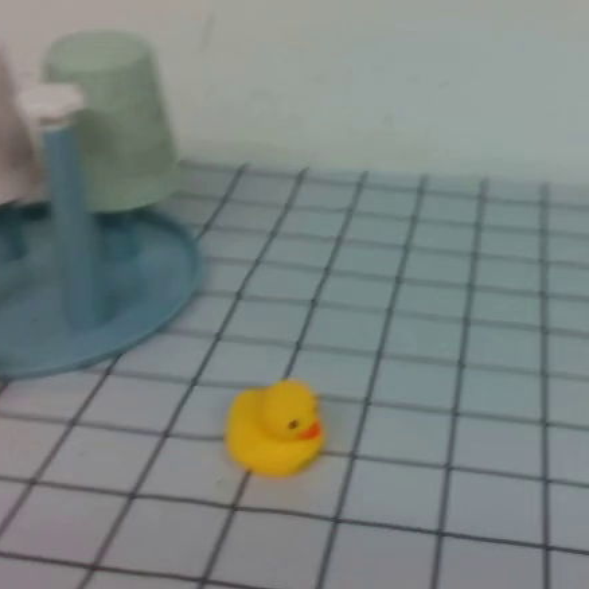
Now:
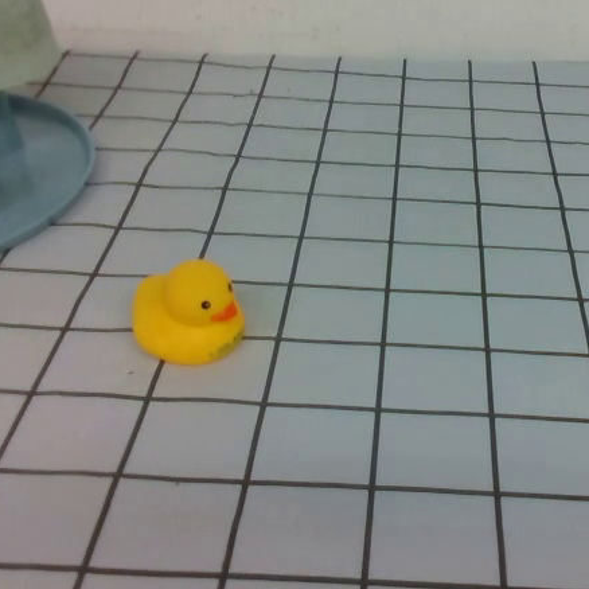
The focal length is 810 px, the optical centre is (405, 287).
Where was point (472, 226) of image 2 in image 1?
[537, 352]
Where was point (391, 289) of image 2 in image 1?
[459, 413]
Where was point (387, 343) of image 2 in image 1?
[453, 467]
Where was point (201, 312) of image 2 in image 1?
[288, 431]
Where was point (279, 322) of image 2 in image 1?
[354, 439]
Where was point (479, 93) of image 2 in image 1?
[552, 216]
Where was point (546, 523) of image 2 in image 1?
out of view
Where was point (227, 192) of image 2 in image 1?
[315, 307]
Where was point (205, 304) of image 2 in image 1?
[293, 424]
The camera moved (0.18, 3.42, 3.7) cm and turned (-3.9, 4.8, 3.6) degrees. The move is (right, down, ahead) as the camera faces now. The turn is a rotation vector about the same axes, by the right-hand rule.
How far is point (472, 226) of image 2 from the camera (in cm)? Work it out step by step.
In image 1: (537, 352)
Lens distortion: small
Corrected for the turn = (537, 352) rotated by (3.9, -4.8, -3.6) degrees = (470, 290)
Disparity in y = 290 - 226 = 64 px
Pixels from centre = 290 - 287 = 3 px
Depth = (focal length * move down - pixels from centre * move ahead) / disparity = (810 * 3.42 - 3 * 3.7) / 64 = (2770.2 - 11.1) / 64 = 2759.1 / 64 = 43.1 cm
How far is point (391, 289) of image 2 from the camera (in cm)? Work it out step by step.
In image 1: (459, 413)
Lens distortion: small
Corrected for the turn = (459, 413) rotated by (3.9, -4.8, -3.6) degrees = (397, 355)
Disparity in y = 355 - 289 = 66 px
Pixels from centre = 355 - 287 = 68 px
Depth = (focal length * move down - pixels from centre * move ahead) / disparity = (810 * 3.42 - 68 * 3.7) / 66 = (2770.2 - 251.6) / 66 = 2518.6 / 66 = 38.2 cm
